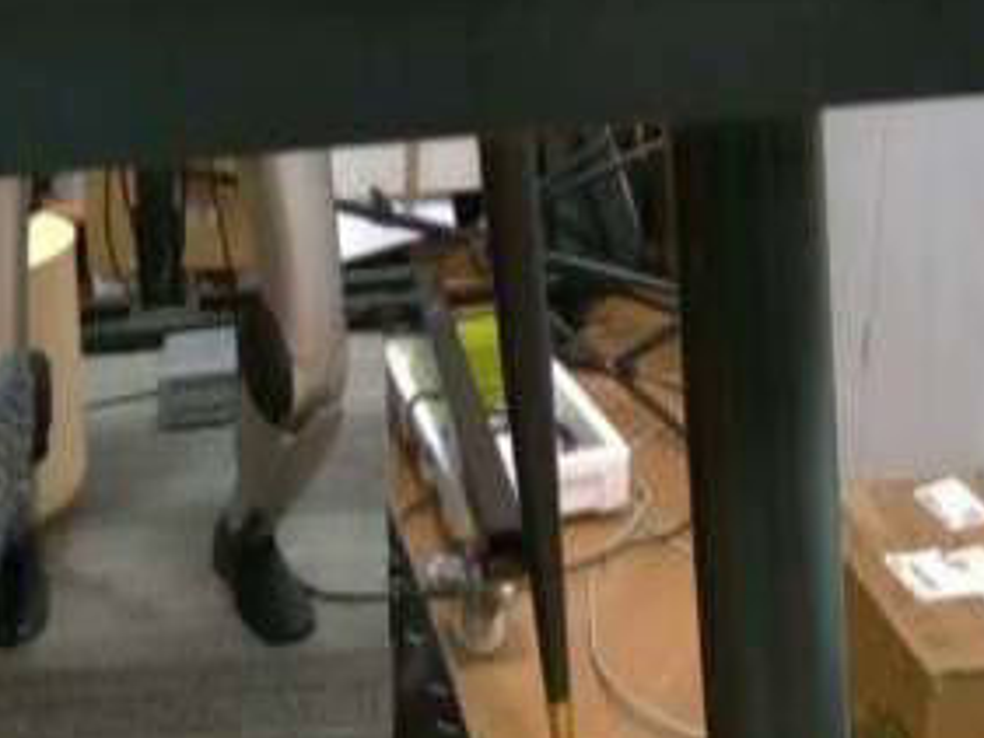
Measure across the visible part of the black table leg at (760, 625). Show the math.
Real size ≈ 4.8 cm
Endpoints: (703, 628), (842, 621)
Apparent size = √((842 - 703)² + (628 - 621)²) = 139 px
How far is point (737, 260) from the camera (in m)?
0.333
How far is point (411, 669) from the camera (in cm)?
128.2
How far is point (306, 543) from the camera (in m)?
1.429
